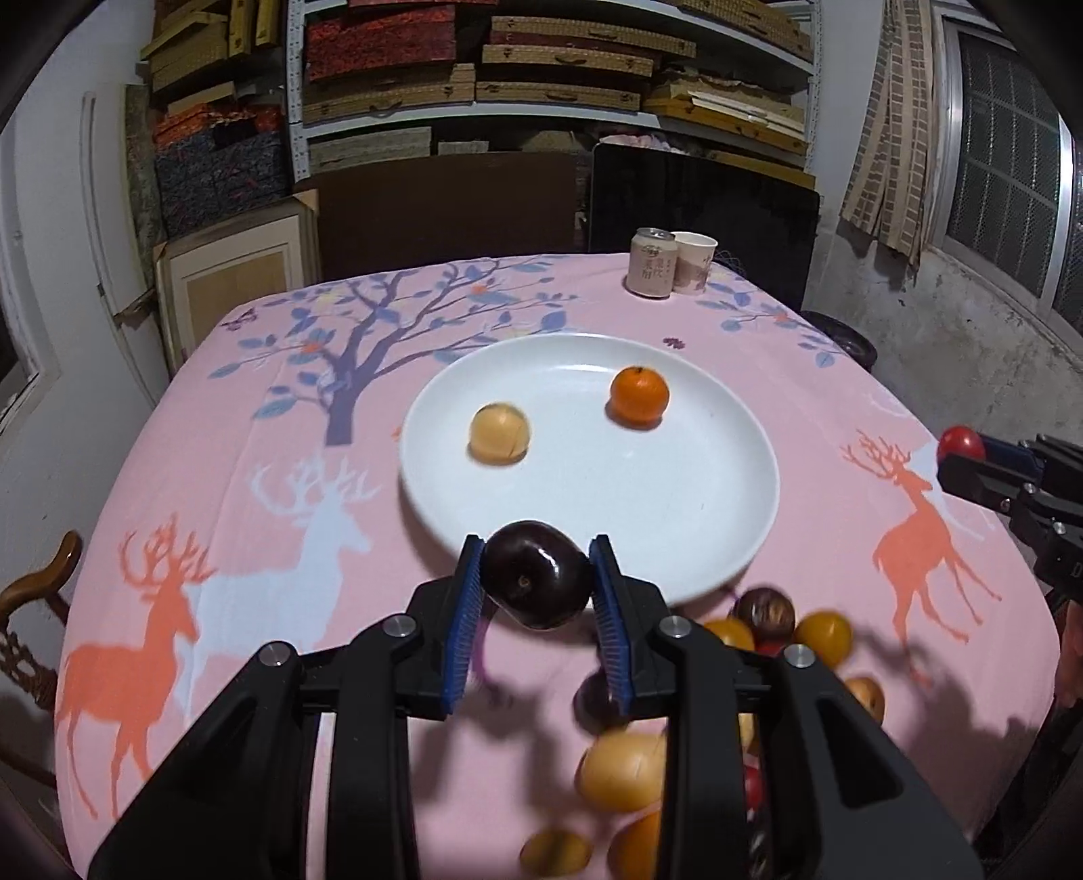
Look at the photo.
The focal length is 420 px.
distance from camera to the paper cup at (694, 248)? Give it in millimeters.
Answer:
502
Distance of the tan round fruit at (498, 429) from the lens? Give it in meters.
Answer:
0.270
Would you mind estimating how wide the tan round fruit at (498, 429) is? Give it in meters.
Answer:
0.040
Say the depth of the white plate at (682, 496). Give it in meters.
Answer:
0.269
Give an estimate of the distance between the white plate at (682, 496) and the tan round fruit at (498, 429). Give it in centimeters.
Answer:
13.2
